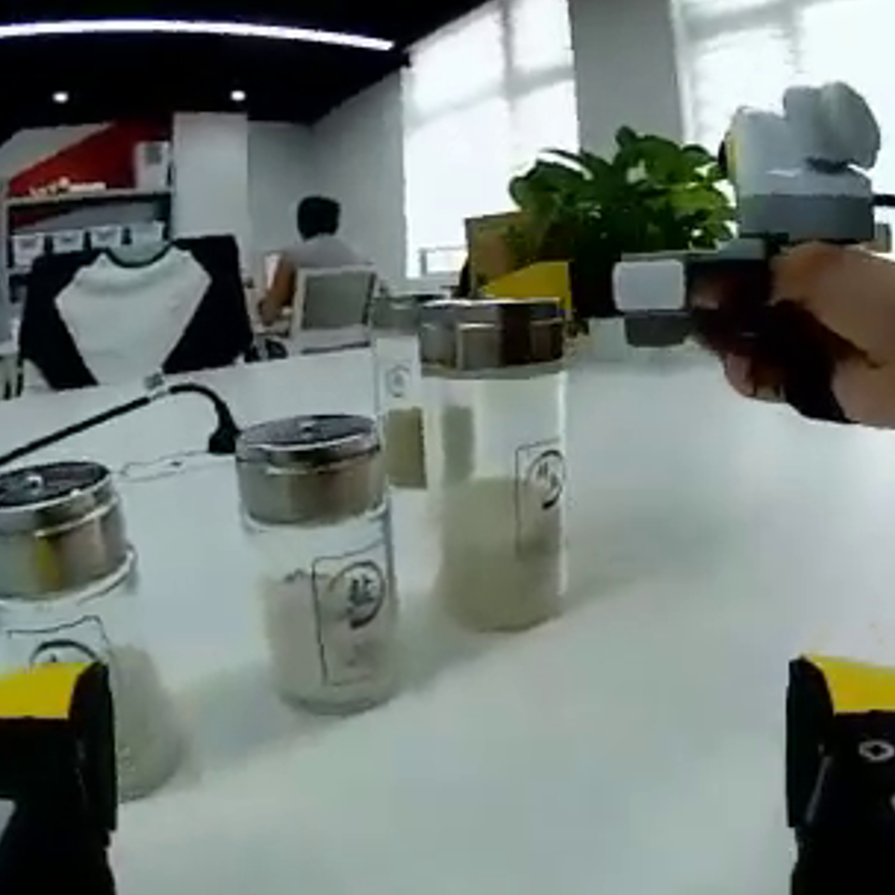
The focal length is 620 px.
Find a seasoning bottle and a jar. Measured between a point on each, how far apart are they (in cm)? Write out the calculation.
Seasoning bottle: pixel (54, 557), depth ≈ 11.7 cm
Jar: pixel (313, 504), depth ≈ 16.6 cm
Difference across the image ≈ 5.3 cm
Depth difference = 16.6 - 11.7 = 4.9 cm
Straight-line distance = √(difference across the image² + depth difference²) = √(5.3² + 4.9²) = 7.2 cm
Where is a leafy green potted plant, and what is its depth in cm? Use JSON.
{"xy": [596, 210], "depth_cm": 85.7}
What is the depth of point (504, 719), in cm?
17.2
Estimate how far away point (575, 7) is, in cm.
269.1
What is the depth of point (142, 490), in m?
0.401
